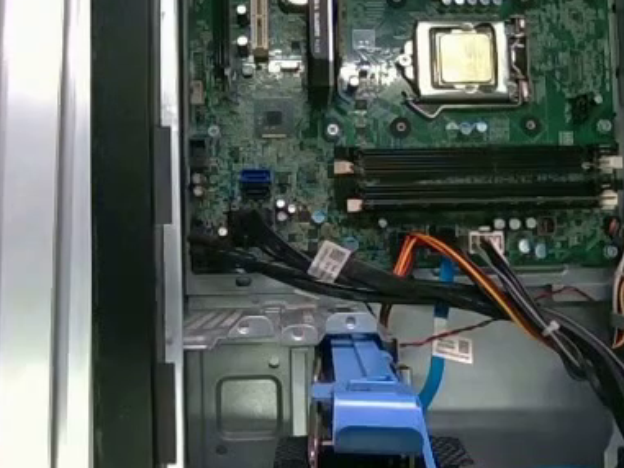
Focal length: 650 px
Camera distance of the disk at (370, 427)?
1: 24.9 cm 2: 49.2 cm 3: 12.6 cm 4: 97.3 cm
3: 12.6 cm
Does the gap between the lens and the point at (110, 162) exceed 8.7 cm?
1: Yes 2: No
1: Yes
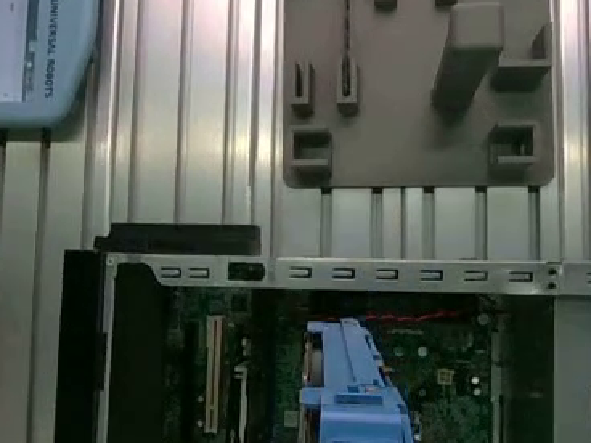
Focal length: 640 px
Camera distance of the point at (548, 249)?
1: 113.6 cm 2: 175.4 cm 3: 47.7 cm 4: 73.6 cm
3: 47.7 cm
Does the gap between the lens and the point at (575, 225) exceed 40 cm?
1: Yes 2: No
1: Yes
